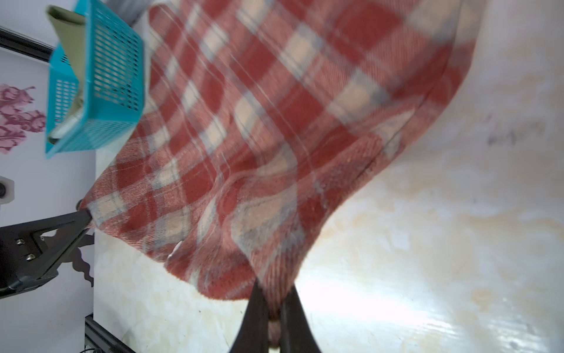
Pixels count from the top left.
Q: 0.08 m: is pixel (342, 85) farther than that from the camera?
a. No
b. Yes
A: b
